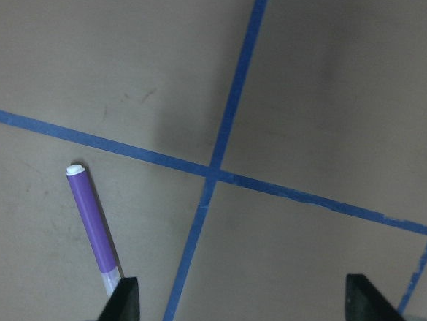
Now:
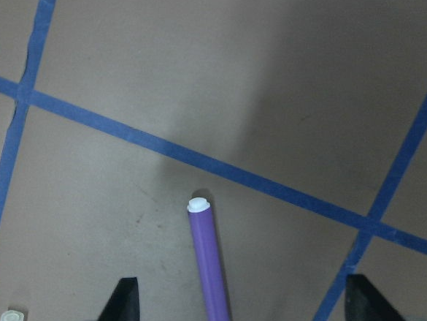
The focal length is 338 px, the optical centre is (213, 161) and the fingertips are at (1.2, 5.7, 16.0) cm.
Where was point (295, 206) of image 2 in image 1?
[153, 164]
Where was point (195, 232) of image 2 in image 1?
[75, 191]
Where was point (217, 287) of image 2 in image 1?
[100, 235]
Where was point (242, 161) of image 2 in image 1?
[106, 133]
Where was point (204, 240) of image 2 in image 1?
[82, 198]
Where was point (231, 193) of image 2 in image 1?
[102, 159]
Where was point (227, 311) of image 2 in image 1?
[112, 254]
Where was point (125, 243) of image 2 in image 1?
[20, 210]
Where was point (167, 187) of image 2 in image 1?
[48, 159]
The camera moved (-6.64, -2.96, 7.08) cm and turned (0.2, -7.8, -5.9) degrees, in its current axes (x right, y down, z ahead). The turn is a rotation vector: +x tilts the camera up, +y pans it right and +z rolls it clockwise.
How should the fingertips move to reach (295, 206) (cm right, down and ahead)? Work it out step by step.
Same point in image 1: (153, 164)
Lens distortion: small
Corrected for the turn = (153, 164) rotated by (-0.2, 7.8, 5.9) degrees = (199, 161)
Parallax in x = 199 - 295 = -96 px
Pixels from centre = 199 - 213 = -14 px
Depth = (focal length * move right - pixels from centre * move ahead) / parallax = (338 * (-6.64) - (-14) * 7.08) / (-96) = (-2244.32 - (-99.12)) / (-96) = -2145.2 / (-96) = 22.3 cm
Right of the camera = (x - centre x) * depth / focal length = (295 - 213) * 22.3 / 338 = 5.4 cm
Down from the camera = (y - centre y) * depth / focal length = (206 - 161) * 22.3 / 338 = 3.0 cm
From the fingertips = (right, down, depth) - fingertips = (5.4, 3.0, 22.3) - (1.2, 5.7, 16.0) = (4.2, -2.7, 6.3) cm
Is that point where the fingertips would close? no
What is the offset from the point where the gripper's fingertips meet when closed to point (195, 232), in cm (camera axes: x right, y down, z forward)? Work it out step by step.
Same point in image 1: (75, 191)
Lens distortion: small
Corrected for the turn = (75, 191) rotated by (-0.2, 7.8, 5.9) degrees = (124, 179)
Parallax in x = 124 - 195 = -71 px
Pixels from centre = 124 - 213 = -89 px
Depth = (focal length * move right - pixels from centre * move ahead) / parallax = (338 * (-6.64) - (-89) * 7.08) / (-71) = (-2244.32 - (-630.12)) / (-71) = -1614.2 / (-71) = 22.7 cm
Right of the camera = (x - centre x) * depth / focal length = (195 - 213) * 22.7 / 338 = -1.2 cm
Down from the camera = (y - centre y) * depth / focal length = (232 - 161) * 22.7 / 338 = 4.8 cm
From the fingertips = (right, down, depth) - fingertips = (-1.2, 4.8, 22.7) - (1.2, 5.7, 16.0) = (-2.4, -0.9, 6.7) cm
Is that point where the fingertips would close? no
